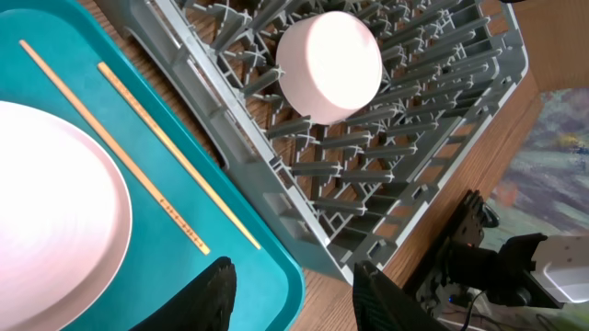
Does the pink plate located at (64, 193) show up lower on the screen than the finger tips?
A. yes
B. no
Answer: B.
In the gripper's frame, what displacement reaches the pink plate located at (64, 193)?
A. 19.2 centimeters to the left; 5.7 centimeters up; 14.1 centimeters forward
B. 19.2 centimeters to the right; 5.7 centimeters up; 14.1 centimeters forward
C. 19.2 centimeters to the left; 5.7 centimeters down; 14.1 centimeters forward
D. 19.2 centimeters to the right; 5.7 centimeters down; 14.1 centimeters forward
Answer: C.
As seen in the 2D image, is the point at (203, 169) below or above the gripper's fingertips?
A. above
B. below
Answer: A.
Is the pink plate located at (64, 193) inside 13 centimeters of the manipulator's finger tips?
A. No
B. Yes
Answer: A.
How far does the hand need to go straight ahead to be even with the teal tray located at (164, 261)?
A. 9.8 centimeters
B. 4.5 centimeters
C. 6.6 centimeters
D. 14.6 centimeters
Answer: D.
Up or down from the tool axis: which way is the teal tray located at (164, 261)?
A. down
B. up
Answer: A.
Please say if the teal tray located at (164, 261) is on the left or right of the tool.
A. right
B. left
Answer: B.
